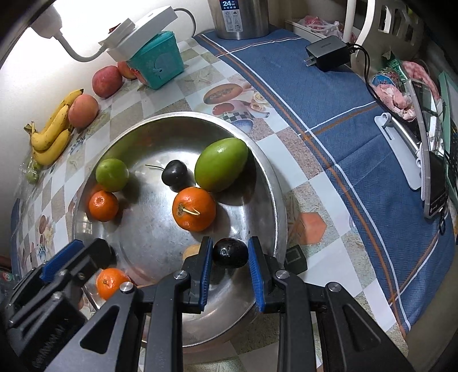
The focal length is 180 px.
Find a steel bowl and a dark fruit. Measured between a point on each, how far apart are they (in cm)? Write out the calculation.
Steel bowl: pixel (266, 172), depth ≈ 13.0 cm
Dark fruit: pixel (230, 252), depth ≈ 11.7 cm
Gap across the image ≈ 6.3 cm
Depth gap = 13.0 - 11.7 = 1.3 cm
Distance = √(gap across the image² + depth gap²) = √(6.3² + 1.3²) = 6.4 cm
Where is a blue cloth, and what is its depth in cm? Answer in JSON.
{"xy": [329, 94], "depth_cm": 18.3}
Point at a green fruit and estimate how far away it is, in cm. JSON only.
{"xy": [112, 174], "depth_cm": 15.1}
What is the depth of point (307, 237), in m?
0.140
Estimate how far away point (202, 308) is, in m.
0.065
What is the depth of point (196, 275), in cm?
8.0
